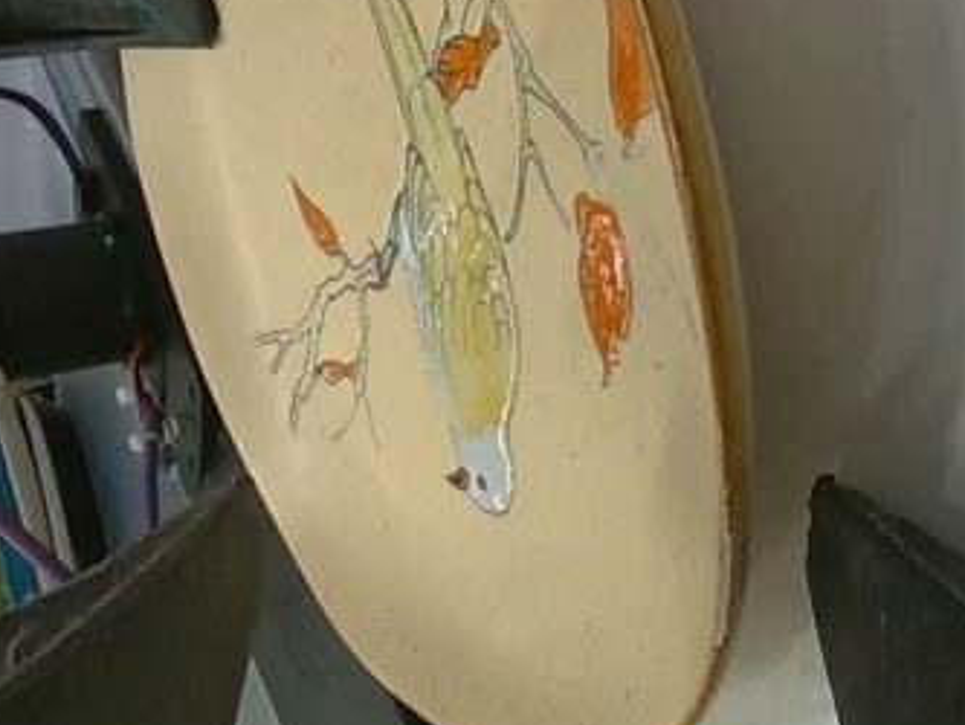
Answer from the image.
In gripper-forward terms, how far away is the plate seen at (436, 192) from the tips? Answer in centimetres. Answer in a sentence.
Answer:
Looking down the gripper's axis, the fingertips are behind the plate seen at (436, 192) by 7.2 cm.
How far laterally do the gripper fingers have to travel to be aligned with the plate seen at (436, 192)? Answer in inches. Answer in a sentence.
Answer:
Taken left-right from the claw, the plate seen at (436, 192) is located 0.7 in to the left.
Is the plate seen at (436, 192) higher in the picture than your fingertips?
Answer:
Yes.
